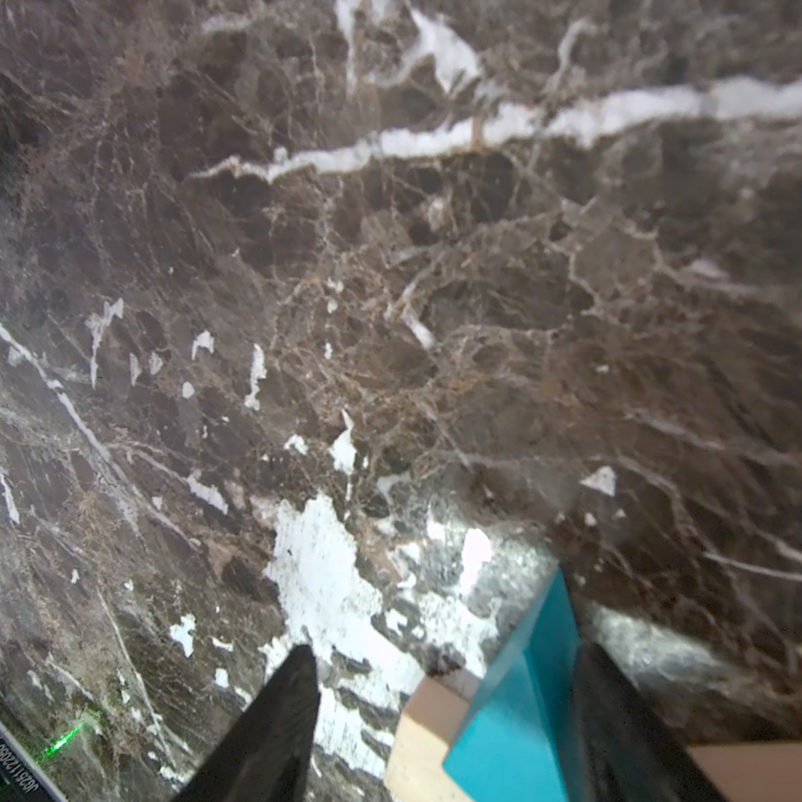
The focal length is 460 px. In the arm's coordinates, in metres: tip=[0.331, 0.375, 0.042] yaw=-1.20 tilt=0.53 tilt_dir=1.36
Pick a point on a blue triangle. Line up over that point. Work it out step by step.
Blue triangle: at (522, 709)
Spot straight below the gripper: (496, 596)
Offset right in the image: about 0.016 m
Offset up in the image: about -0.002 m
Image right, in the arm's axes = (cos(yaw), sin(yaw)) = (cos(-1.20), sin(-1.20)) = (0.362, -0.932)
Image up, in the arm's axes = (-sin(yaw), cos(yaw)) = (0.932, 0.362)
Move = offset right * image right + offset up * image up = 0.016 * (0.362, -0.932) + (-0.002) * (0.932, 0.362) = (0.004, -0.016) m
New position = tip + move = (0.331, 0.375) + (0.004, -0.016) = (0.335, 0.359) m
Distance to move = sqrt(0.004^2 + (-0.016)^2) = 0.016 m
Lined up already (within 0.02 m)? 0.016 < 0.02, so yes
